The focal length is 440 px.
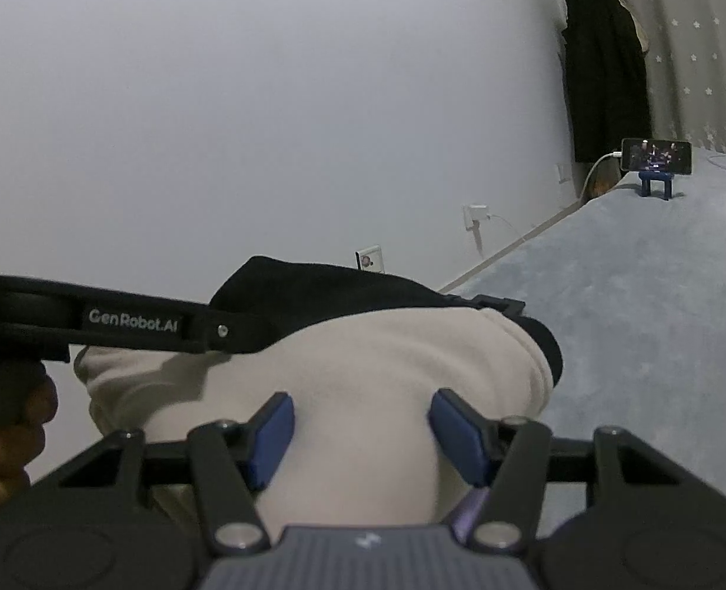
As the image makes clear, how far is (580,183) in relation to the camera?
223.8 centimetres

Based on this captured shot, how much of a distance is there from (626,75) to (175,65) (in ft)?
6.575

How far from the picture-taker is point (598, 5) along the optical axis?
5.189 feet

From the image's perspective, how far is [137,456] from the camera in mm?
75

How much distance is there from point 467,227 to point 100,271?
3.846 feet

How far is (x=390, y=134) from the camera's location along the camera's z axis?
3.929 feet

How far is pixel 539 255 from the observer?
1.631 feet

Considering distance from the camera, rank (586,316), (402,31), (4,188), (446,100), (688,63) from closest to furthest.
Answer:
(586,316), (4,188), (402,31), (446,100), (688,63)

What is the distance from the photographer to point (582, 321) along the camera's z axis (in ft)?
1.130

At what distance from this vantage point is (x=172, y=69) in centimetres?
76.4

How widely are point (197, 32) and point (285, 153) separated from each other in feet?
1.182

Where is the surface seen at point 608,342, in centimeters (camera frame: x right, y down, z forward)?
(19.6, 3.7, 30.9)

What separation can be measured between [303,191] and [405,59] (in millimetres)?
576

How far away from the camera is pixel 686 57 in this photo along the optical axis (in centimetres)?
154.5

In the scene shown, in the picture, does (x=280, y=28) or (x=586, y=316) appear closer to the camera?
(x=586, y=316)

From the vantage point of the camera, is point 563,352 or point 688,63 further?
point 688,63

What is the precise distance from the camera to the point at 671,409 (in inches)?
8.76

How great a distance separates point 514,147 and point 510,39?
528 millimetres

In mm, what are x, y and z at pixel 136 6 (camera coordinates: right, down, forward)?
(-477, -609, 676)

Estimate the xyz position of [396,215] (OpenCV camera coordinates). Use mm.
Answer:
(96, -232, 1248)

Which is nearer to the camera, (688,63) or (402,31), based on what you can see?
(402,31)

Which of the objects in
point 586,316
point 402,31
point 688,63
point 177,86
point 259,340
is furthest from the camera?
point 688,63

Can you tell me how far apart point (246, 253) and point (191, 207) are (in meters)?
0.165
